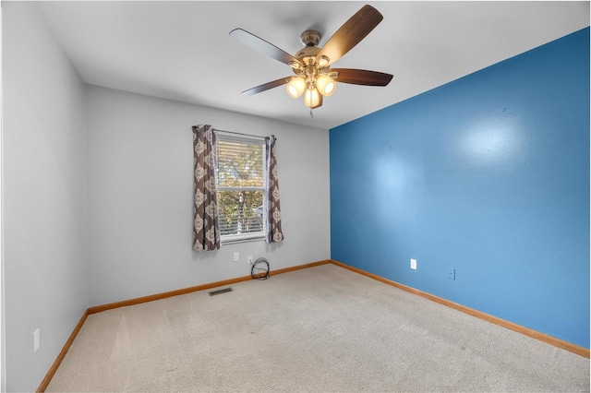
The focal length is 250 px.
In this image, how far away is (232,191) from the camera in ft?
11.8

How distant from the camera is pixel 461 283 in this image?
8.62 ft

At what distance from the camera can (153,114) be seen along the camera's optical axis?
2959 mm

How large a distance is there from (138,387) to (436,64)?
3453 mm

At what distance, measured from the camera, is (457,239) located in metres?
2.67

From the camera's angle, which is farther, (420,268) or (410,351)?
(420,268)

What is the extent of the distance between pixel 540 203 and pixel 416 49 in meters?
1.66

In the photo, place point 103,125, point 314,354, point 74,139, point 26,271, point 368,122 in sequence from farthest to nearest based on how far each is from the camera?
1. point 368,122
2. point 103,125
3. point 74,139
4. point 314,354
5. point 26,271

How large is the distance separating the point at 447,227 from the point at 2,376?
11.4 feet

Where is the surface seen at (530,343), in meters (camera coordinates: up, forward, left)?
(-1.21, 2.03, -1.92)

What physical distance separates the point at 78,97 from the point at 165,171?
1.04 meters

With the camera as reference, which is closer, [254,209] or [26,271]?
[26,271]

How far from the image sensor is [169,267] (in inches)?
120

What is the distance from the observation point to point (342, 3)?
5.15ft

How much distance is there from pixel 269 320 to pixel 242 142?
2413 millimetres

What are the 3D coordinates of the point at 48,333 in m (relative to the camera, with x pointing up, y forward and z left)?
(-0.91, 1.65, 1.64)

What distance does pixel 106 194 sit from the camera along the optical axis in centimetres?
271

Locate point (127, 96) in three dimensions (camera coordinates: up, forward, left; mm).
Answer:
(1138, 2816, 1903)

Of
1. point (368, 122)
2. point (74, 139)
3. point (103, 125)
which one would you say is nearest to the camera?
point (74, 139)

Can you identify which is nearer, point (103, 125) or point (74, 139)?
point (74, 139)

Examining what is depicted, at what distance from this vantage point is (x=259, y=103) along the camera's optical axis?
3189 millimetres

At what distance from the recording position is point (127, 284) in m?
2.80

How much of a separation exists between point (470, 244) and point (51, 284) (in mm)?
3596
